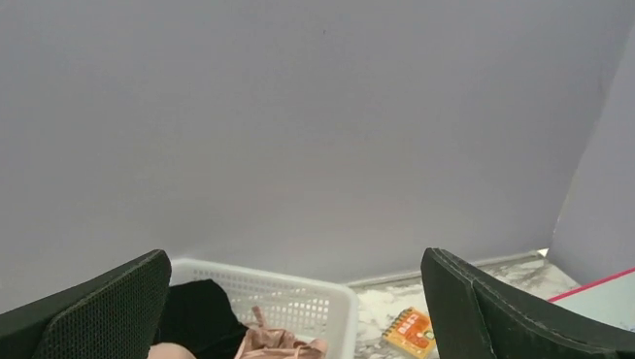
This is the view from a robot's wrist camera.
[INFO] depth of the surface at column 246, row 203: 0.738 m
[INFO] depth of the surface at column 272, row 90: 0.666 m
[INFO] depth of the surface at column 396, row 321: 0.760 m
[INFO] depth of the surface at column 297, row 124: 0.704 m
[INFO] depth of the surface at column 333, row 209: 0.799 m
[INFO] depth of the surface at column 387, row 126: 0.758 m
